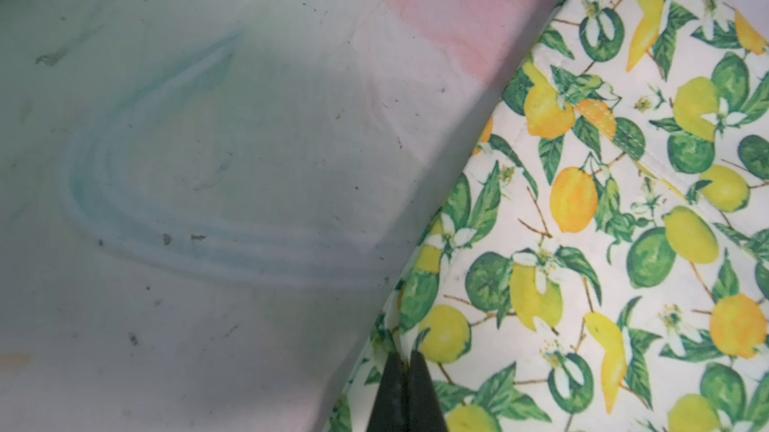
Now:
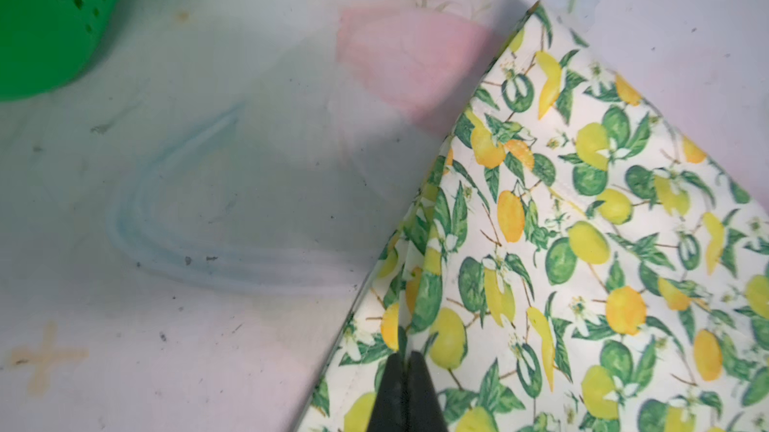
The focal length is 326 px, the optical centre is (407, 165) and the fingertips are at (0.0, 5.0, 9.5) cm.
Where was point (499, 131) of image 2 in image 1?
[570, 89]
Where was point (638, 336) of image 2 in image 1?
[754, 360]
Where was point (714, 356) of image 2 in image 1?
out of view
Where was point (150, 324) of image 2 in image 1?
[116, 322]
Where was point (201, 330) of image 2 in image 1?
[184, 331]
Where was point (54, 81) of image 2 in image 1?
out of view
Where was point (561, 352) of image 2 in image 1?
[638, 371]
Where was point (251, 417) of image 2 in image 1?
out of view
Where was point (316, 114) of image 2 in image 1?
[338, 50]
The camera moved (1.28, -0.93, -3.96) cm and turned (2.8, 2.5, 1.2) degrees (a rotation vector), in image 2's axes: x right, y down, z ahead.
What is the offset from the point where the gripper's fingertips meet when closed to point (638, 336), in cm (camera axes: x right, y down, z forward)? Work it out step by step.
Match in image 1: (754, 360)
Lens distortion: small
Without the rotation = (754, 360) rotated by (-2.8, -2.5, -1.2) degrees = (739, 366)
Disparity in x = 739 - 638 = 101 px
Pixels from centre = 739 - 407 = 332 px
Depth = (focal length * move right - pixels from centre * move ahead) / disparity = (326 * 1.28 - 332 * (-3.96)) / 101 = (417.28 - (-1314.72)) / 101 = 1732 / 101 = 17.1 cm
Right of the camera ≈ 12.2 cm
Down from the camera ≈ 8.4 cm
Offset = (right, down, depth) - fingertips = (12.2, 8.4, 17.1) - (0.0, 5.0, 9.5) = (12.2, 3.4, 7.6) cm
Between the fingers? no
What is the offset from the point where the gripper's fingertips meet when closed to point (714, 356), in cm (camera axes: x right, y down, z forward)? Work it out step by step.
Match in image 1: out of view, so can't triangulate
Depth by eye ≈ 19.1 cm
Right of the camera ≈ 18.1 cm
Down from the camera ≈ 10.5 cm
Offset = (right, down, depth) - fingertips = (18.1, 10.5, 19.1) - (0.0, 5.0, 9.5) = (18.1, 5.5, 9.6) cm
Between the fingers? no
